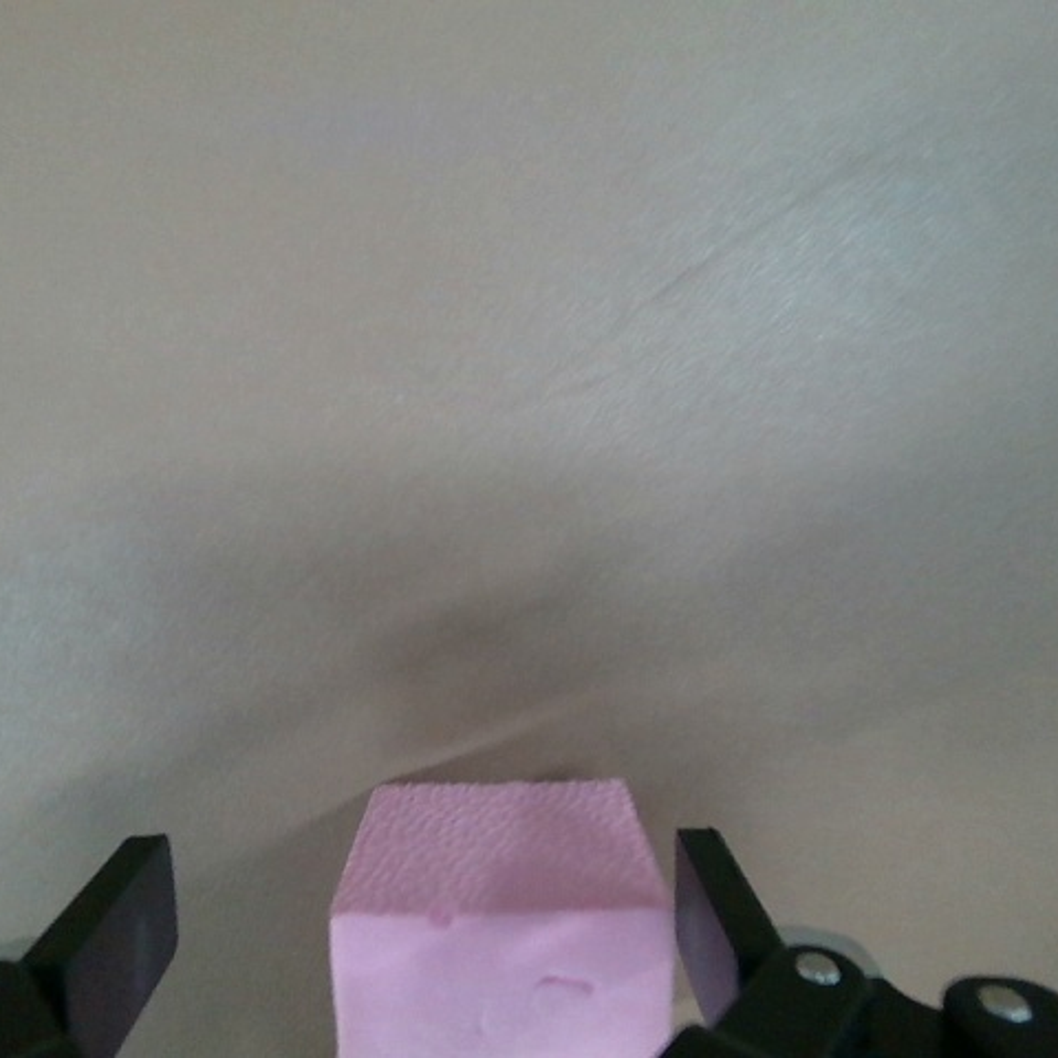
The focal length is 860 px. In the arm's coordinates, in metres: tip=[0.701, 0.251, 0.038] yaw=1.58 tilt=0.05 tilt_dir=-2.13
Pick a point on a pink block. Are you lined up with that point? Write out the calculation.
Pink block: pixel (501, 924)
Where the gripper would land: (427, 843)
Offset right in the picture ≈ 0.015 m
Offset up in the picture ≈ -0.006 m
Picture right, in the arm's axes = (cos(yaw), sin(yaw)) = (cos(1.58), sin(1.58)) = (-0.009, 1.000)
Picture up, in the arm's axes = (-sin(yaw), cos(yaw)) = (-1.000, -0.009)
Move = offset right × picture right + offset up × picture up = 0.015 × (-0.009, 1.000) + (-0.006) × (-1.000, -0.009) = (0.006, 0.015) m
New position = tip + move = (0.701, 0.251) + (0.006, 0.015) = (0.707, 0.266) m
Distance to move = √(0.006² + 0.015²) = 0.016 m
Lined up (within 0.02 m)? 0.016 < 0.02, so yes
